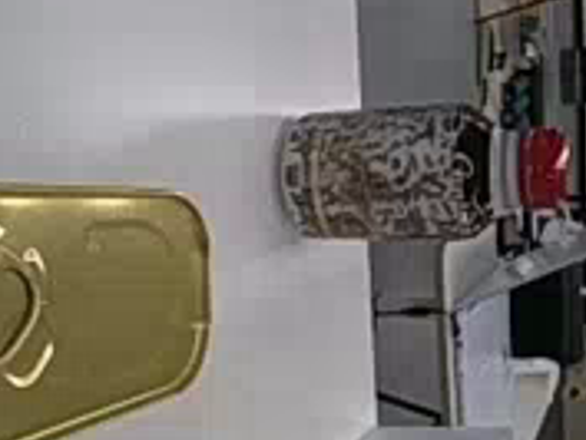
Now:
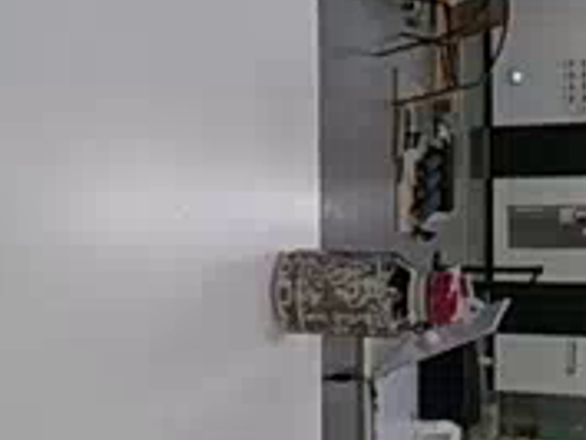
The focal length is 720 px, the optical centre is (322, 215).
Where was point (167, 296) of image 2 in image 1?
[34, 151]
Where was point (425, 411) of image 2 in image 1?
[518, 348]
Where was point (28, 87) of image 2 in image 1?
out of view
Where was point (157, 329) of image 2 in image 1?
hidden
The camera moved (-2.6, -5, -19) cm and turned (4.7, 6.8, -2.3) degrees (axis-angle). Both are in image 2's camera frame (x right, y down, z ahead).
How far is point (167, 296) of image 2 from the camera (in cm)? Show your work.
Same point in image 1: (34, 151)
Lens distortion: small
Without the rotation = (34, 151) rotated by (-4.7, -6.8, 2.3) degrees = (-67, 194)
Disparity in x = -67 - 167 = -234 px
Pixels from centre = -67 - 322 = -389 px
Depth = (focal length * move right - pixels from centre * move ahead) / disparity = (720 * (-2.6) - (-389) * (-19)) / (-234) = (-1872 - 7391) / (-234) = -9263 / (-234) = 39.6 cm
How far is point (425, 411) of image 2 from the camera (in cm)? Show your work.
Same point in image 1: (518, 348)
Lens distortion: small
Without the rotation = (518, 348) rotated by (-4.7, -6.8, 2.3) degrees = (425, 412)
Disparity in y = 412 - 411 = 1 px, too small to triangulate
Depth by eye: about 160.1 cm
